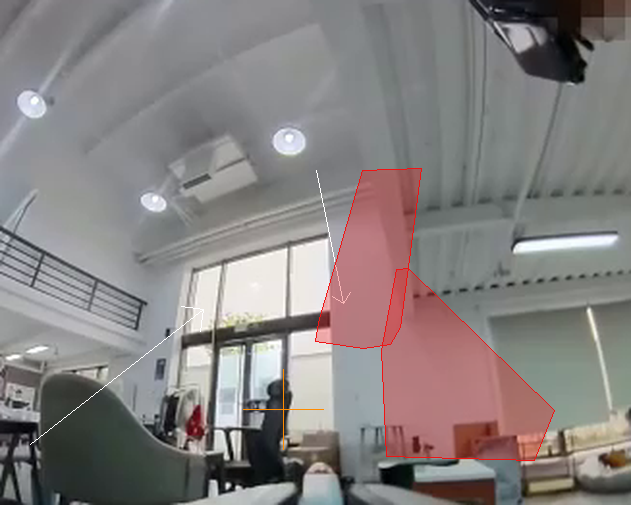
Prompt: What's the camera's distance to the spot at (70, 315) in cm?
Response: 444 centimeters.

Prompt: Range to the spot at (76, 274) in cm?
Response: 505 centimeters.

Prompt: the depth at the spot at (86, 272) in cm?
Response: 522 centimeters.

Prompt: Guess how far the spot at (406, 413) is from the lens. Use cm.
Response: 350 centimeters.

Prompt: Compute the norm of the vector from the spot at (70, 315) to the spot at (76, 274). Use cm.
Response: 99 centimeters.

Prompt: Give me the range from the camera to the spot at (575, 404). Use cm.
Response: 290 centimeters.

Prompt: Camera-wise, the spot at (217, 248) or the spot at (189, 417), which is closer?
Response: The spot at (189, 417).

